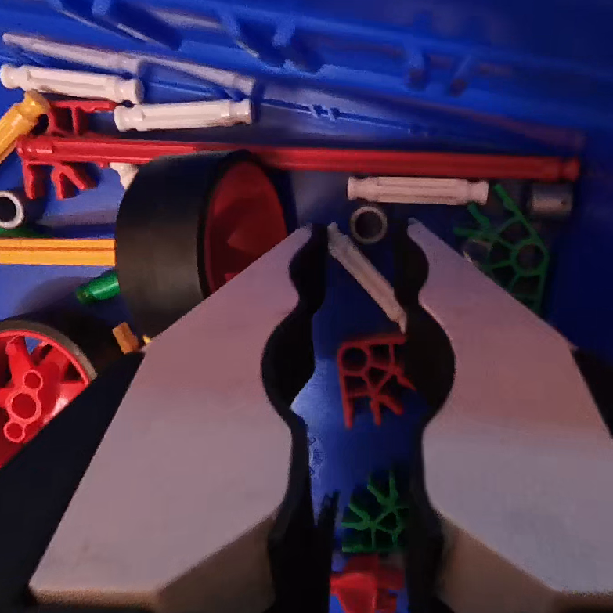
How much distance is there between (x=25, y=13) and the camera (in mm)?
107

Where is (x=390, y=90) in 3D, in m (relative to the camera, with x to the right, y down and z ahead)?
(0.015, -0.036, 0.103)

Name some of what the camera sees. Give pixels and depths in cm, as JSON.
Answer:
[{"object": "red connector", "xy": [369, 376], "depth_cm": 16.1}, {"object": "short white rod", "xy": [369, 279], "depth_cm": 15.3}, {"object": "black-tyred red wheel", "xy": [207, 243], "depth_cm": 12.2}]

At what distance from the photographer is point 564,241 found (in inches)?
5.64

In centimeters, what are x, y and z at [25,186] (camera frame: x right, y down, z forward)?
(-6.8, -3.0, 16.3)

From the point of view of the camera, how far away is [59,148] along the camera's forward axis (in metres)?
0.15

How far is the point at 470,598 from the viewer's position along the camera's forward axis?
69 mm

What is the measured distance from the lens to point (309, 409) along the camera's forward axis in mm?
171

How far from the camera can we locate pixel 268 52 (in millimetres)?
94

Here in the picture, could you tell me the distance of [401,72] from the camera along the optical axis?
0.305ft

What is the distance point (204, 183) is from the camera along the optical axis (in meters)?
0.12
